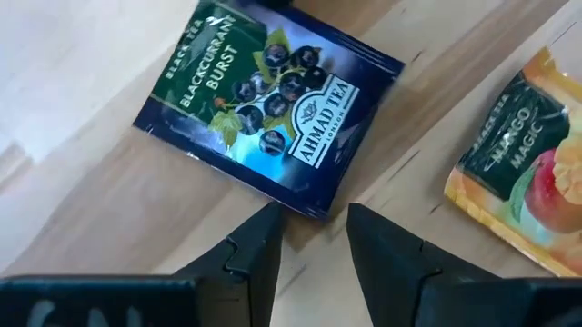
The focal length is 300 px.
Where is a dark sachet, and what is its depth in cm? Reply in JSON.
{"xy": [271, 86], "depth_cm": 9.8}
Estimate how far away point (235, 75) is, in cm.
9.8
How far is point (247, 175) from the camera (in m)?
0.097
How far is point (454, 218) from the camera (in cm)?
10.3
